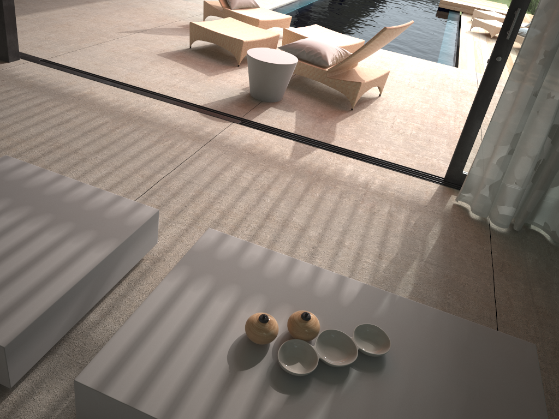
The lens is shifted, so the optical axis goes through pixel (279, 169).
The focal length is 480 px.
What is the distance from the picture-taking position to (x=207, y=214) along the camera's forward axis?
2737mm

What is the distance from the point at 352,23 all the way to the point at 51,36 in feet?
21.3

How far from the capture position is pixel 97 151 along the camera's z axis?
3.14 meters

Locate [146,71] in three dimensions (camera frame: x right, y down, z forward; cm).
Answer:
(-129, -94, 465)

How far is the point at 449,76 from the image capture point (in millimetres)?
6314

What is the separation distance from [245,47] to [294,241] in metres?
3.08

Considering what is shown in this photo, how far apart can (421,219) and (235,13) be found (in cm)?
427

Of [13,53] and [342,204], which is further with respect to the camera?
[13,53]

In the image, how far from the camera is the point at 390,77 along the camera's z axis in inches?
229

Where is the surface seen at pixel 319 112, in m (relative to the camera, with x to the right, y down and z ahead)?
(0.37, -0.53, 4.45)

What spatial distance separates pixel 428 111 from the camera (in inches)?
196

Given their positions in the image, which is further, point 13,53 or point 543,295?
point 13,53

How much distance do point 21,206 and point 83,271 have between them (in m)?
0.54

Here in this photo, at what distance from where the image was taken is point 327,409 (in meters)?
1.51

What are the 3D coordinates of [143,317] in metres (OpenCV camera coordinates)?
(-0.48, 0.52, 1.71)

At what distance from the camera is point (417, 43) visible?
931 cm

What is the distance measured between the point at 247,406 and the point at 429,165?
2.79 m

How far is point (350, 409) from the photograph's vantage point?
1521mm

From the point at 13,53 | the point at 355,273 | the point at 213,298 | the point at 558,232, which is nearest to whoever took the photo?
the point at 213,298

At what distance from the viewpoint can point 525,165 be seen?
9.56 ft

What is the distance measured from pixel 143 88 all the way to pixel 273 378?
3.25m

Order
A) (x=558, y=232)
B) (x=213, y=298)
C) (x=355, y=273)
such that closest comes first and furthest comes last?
(x=213, y=298) < (x=355, y=273) < (x=558, y=232)

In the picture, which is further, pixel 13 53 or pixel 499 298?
pixel 13 53
